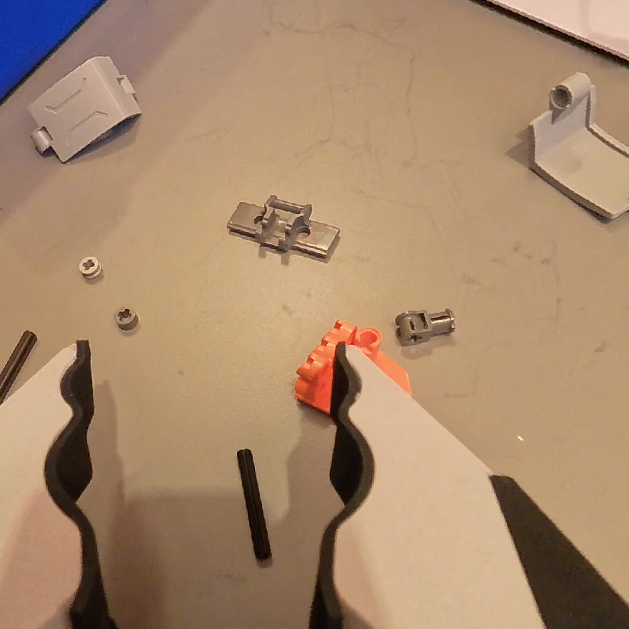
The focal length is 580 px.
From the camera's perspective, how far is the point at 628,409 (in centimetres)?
16.9

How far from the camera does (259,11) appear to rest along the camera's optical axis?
0.274m

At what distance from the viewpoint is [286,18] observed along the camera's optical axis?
269mm

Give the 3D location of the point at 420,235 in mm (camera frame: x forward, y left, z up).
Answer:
(204, -32, 23)

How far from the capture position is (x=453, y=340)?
18.3 centimetres

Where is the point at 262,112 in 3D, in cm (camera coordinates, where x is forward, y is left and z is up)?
(24.1, 2.4, 7.7)

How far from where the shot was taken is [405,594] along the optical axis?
71 millimetres

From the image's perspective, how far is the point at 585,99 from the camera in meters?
0.210

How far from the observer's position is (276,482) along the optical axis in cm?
16.1

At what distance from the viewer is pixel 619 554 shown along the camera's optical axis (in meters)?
0.149

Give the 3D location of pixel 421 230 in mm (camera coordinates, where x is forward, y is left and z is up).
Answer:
(205, -32, 25)

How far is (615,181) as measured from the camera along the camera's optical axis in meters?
0.206
